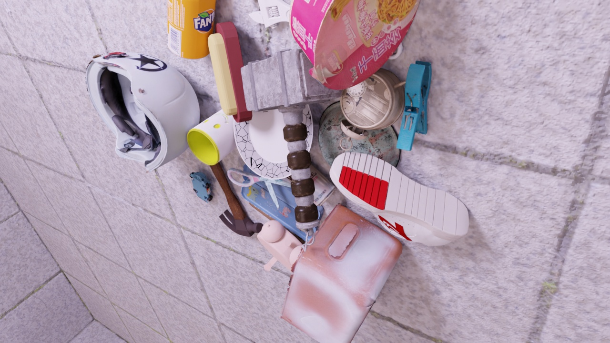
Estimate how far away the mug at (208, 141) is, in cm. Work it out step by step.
Opposite edges: (190, 149), (234, 120)
Real size parallel to the image plane ≈ 10.7 cm
Size in pixels = √((234 − 190)² + (149 − 120)²) = 53 px
Focal length ≈ 440 px
Distance from the camera = focal length × real size / size in pixels = 440 × 10.7 / 53 = 88.8 cm
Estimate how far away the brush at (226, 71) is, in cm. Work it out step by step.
Opposite edges: (219, 22), (238, 122)
Real size parallel to the image plane ≈ 17.8 cm
Size in pixels = √((238 − 219)² + (122 − 22)²) = 102 px
Distance from the camera = focal length × real size / size in pixels = 440 × 17.8 / 102 = 76.8 cm
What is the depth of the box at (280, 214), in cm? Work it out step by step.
Opposite edges: (241, 189), (305, 235)
Real size parallel to the image plane ≈ 17.5 cm
Size in pixels = √((305 − 241)² + (235 − 189)²) = 79 px
Distance from the camera = focal length × real size / size in pixels = 440 × 17.5 / 79 = 97.5 cm
